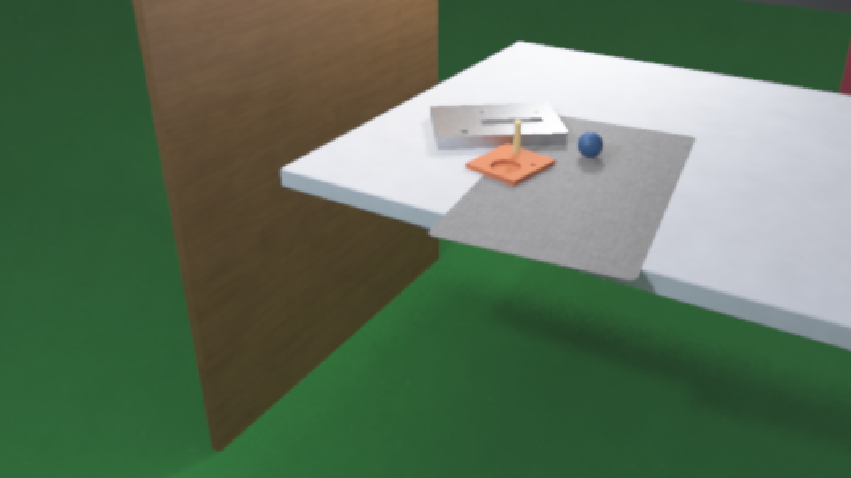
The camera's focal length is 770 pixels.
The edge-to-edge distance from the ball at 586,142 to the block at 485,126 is 3.6 centimetres.
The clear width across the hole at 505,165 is 4.6 centimetres.
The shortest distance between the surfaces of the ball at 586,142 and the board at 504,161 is 4.5 centimetres.
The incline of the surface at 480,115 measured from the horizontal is 3 deg.
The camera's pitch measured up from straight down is 60 deg.
